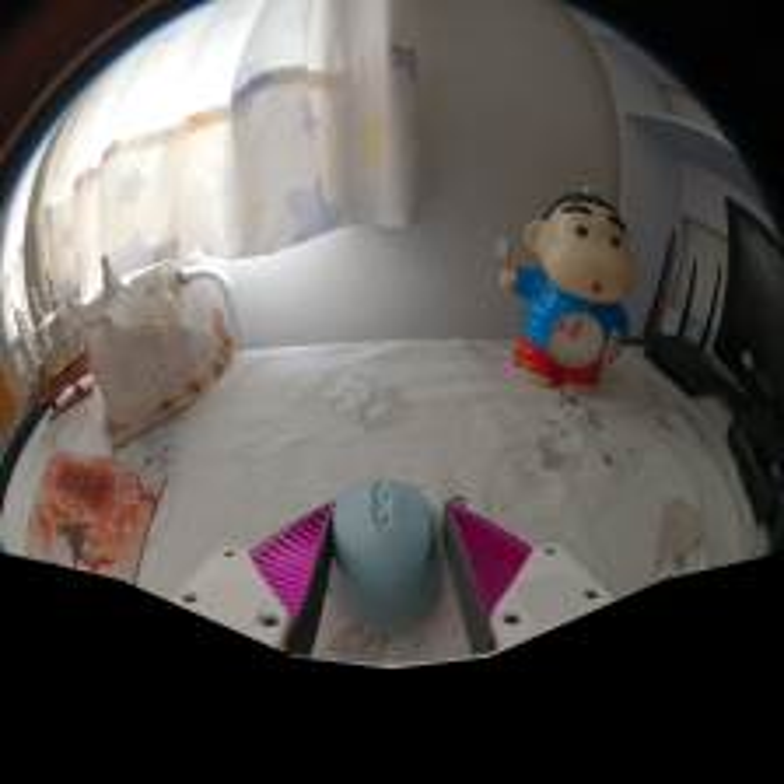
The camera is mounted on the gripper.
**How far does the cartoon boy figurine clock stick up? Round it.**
Approximately 0.20 metres

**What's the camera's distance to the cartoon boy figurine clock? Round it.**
Approximately 0.27 metres

